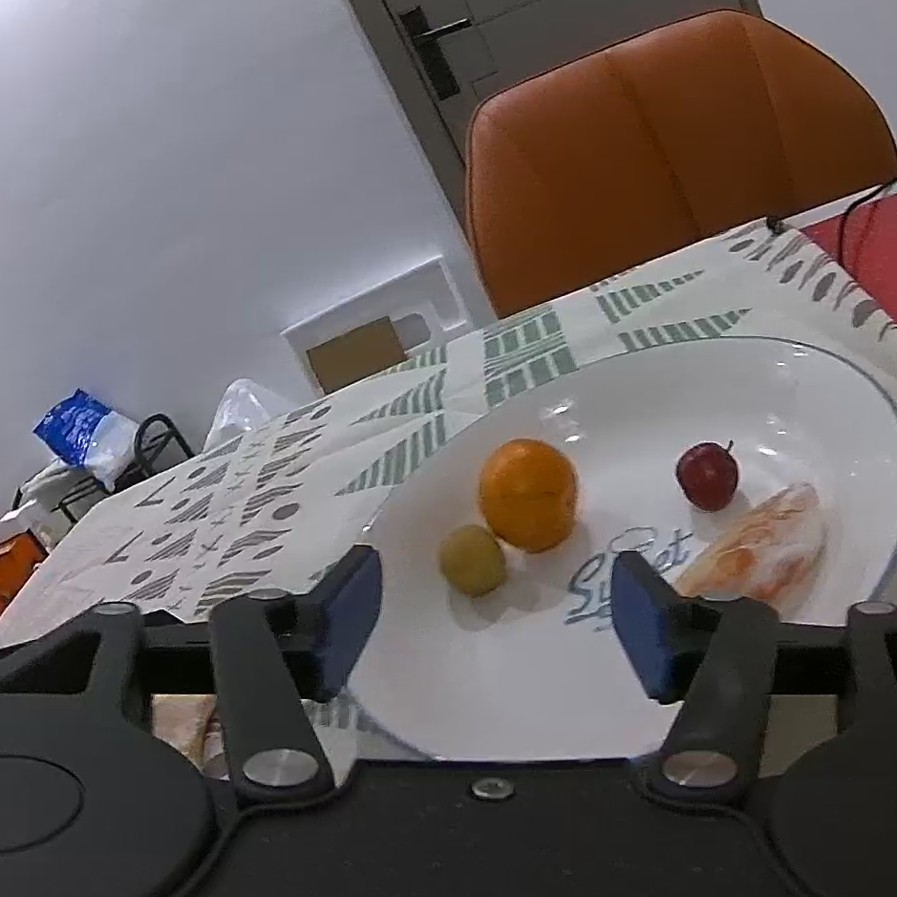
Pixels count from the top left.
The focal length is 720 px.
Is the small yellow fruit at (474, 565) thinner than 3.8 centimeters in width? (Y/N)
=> Y.
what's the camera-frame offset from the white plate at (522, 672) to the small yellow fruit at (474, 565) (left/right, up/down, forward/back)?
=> Left 1.7 centimeters, up 2.9 centimeters, forward 3.7 centimeters.
